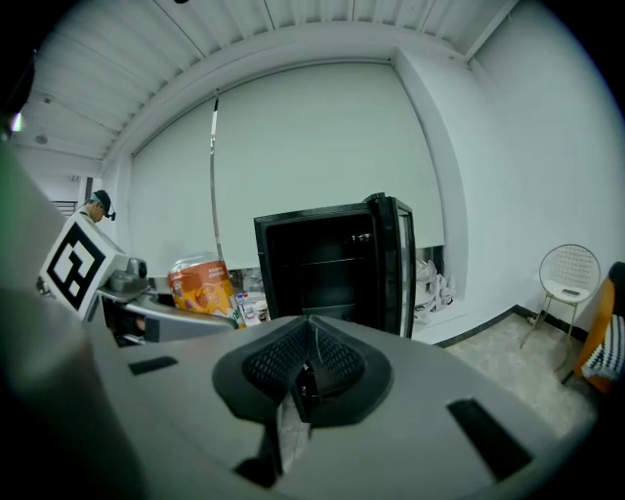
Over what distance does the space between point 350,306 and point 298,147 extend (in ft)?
3.50

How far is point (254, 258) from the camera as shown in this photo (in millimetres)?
1040

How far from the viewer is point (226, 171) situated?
39.10 inches

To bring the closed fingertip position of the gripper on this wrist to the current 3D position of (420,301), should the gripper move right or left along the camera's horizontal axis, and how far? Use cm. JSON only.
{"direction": "right", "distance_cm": 65.3}

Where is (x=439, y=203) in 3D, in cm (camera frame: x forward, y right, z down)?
(89.3, 96.4, -33.3)

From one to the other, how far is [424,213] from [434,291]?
551 millimetres

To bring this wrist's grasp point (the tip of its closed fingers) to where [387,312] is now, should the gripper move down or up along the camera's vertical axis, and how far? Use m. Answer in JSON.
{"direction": "down", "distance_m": 0.133}

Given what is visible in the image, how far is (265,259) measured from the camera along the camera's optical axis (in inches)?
16.95

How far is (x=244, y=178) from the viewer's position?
3.226 ft

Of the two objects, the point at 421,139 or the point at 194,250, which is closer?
the point at 421,139

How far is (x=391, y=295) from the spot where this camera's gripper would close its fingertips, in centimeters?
35.1

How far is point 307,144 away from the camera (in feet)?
3.01

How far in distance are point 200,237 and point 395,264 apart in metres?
1.38

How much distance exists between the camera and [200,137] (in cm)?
98.4

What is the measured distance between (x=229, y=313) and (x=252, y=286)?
3.468 feet

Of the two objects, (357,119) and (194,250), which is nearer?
(357,119)

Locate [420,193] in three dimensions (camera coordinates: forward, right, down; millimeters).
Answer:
(897, 778, -389)

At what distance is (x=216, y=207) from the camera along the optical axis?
103.2 cm

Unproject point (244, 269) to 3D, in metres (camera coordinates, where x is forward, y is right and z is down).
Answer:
(1.080, -0.531, 0.168)

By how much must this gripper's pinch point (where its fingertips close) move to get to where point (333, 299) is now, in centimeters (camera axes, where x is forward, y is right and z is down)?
(61.4, 11.1, 21.0)

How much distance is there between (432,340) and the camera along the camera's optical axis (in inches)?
31.78

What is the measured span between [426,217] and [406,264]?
0.58 m

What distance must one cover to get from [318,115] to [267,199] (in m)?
0.75

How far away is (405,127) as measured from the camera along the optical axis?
0.84m

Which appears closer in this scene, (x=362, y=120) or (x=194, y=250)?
(x=362, y=120)
